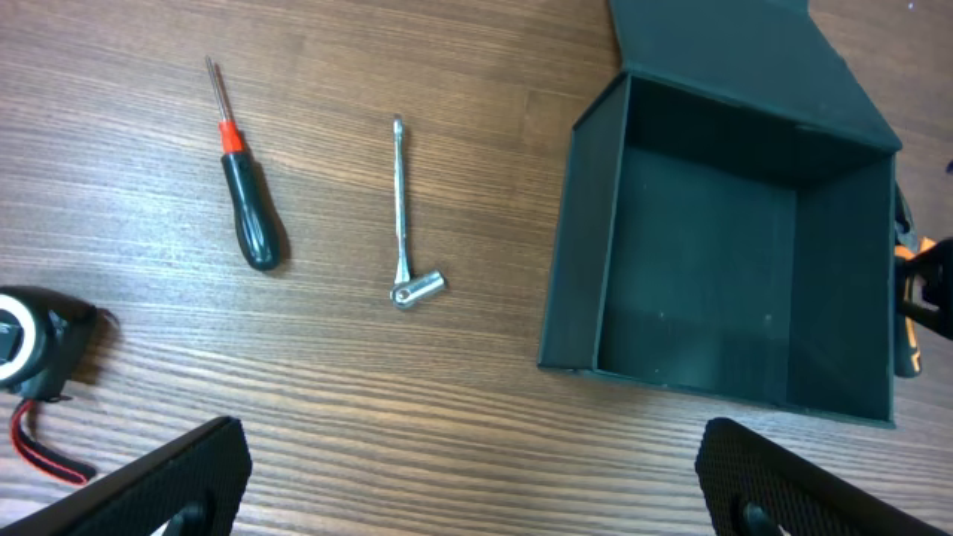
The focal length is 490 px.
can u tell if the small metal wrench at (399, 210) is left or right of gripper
To center on the small metal wrench at (399, 210), the arm must translate left.
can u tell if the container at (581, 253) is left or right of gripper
To center on the container at (581, 253), the arm must translate right.
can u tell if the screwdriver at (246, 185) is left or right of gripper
To center on the screwdriver at (246, 185), the arm must translate left.
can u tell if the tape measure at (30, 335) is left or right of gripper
To center on the tape measure at (30, 335), the arm must translate left.
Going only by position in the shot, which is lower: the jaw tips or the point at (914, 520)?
The point at (914, 520) is lower in the shot.
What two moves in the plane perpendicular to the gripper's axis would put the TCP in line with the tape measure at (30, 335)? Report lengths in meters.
Aligning the claw with the tape measure at (30, 335) in the gripper's frame takes 0.225 meters to the left and 0.064 meters down.
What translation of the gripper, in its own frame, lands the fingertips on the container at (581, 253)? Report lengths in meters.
In the gripper frame, the offset from the fingertips to the container at (581, 253) is 0.064 meters to the right, 0.049 meters down and 0.197 meters forward.
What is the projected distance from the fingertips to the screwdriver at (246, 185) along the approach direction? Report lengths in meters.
Along the tool axis, the screwdriver at (246, 185) sits beyond the tool tip by 0.216 meters.
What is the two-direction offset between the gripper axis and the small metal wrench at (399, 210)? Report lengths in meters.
To line the gripper up with the small metal wrench at (399, 210) in its own frame, it should move 0.051 meters to the left and 0.034 meters down.
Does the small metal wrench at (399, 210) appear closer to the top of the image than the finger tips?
Yes.
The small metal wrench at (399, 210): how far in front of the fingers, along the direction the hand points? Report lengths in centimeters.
The approach-axis offset between the TCP and the small metal wrench at (399, 210) is 23.4 centimeters.
